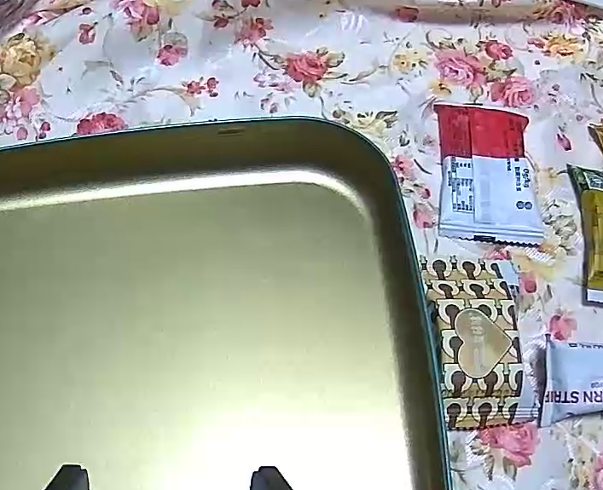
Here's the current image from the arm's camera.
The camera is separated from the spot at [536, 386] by 25 cm.
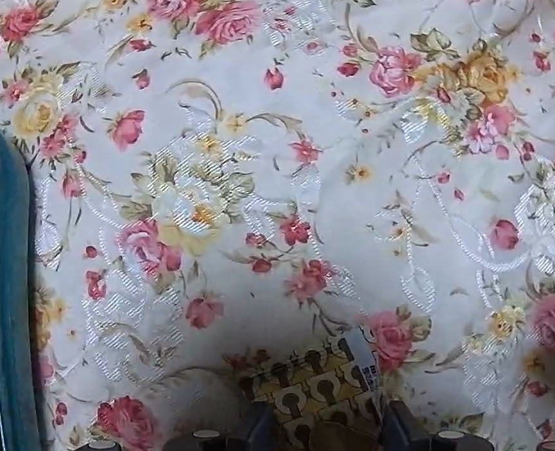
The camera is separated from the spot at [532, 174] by 19 cm.
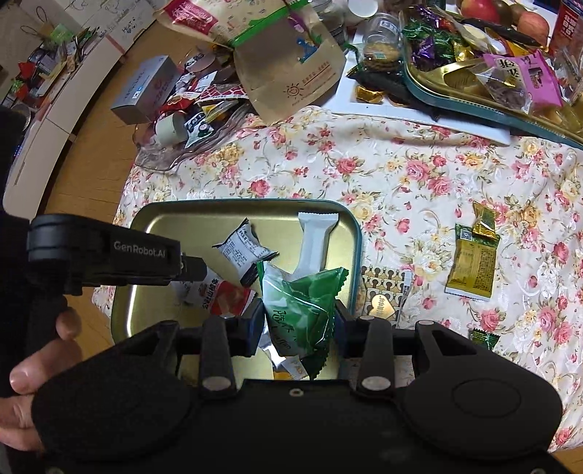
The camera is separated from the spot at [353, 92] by 31 cm.
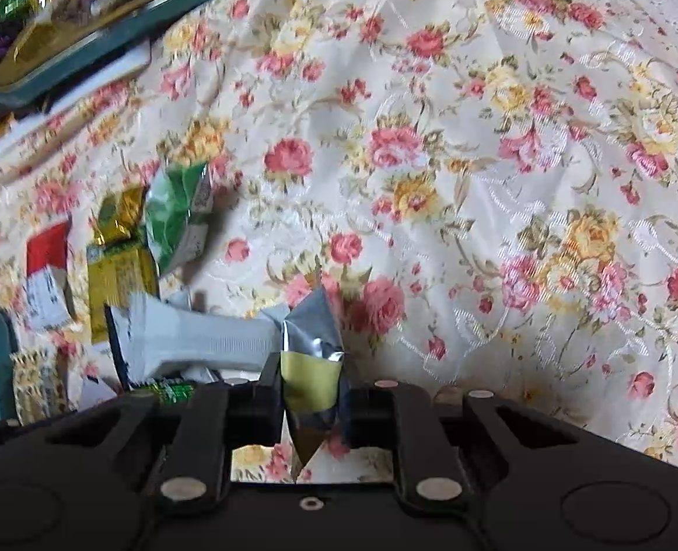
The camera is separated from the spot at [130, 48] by 26 cm.
